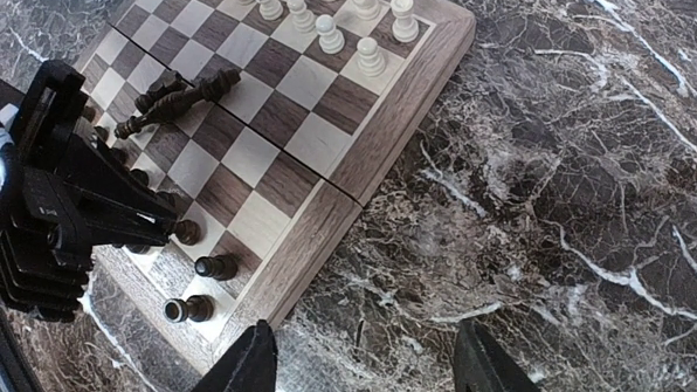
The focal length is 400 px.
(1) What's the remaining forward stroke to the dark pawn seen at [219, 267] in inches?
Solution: 3.7 in
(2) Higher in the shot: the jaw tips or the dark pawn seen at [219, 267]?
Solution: the dark pawn seen at [219, 267]
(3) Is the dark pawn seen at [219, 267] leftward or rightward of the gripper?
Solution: left
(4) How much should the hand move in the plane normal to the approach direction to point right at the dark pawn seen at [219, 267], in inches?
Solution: 3.2 in to the left, 2.5 in down
